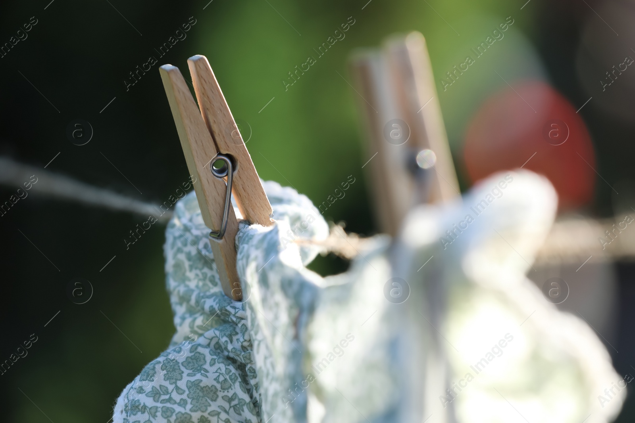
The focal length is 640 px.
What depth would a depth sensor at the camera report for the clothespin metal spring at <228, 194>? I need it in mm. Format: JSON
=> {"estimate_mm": 183}
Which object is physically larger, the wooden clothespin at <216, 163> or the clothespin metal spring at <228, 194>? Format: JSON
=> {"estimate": "wooden clothespin"}
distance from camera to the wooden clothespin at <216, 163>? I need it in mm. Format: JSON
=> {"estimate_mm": 184}
